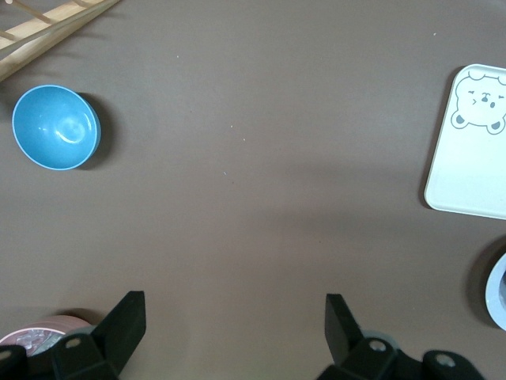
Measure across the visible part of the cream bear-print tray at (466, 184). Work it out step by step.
Physical size ≈ 27.1 cm
Edge pixels: (465, 67), (465, 213)
Size in pixels = 213 − 67 = 146 px
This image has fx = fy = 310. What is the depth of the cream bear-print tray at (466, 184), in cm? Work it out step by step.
Depth = focal length × physical size ÷ size in pixels = 310 × 27.1 ÷ 146 = 57.5 cm
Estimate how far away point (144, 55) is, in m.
0.524
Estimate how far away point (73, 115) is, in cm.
52.2
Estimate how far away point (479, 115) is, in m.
0.561
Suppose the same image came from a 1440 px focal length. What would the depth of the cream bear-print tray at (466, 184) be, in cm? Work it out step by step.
Depth = focal length × physical size ÷ size in pixels = 1440 × 27.1 ÷ 146 = 267.3 cm
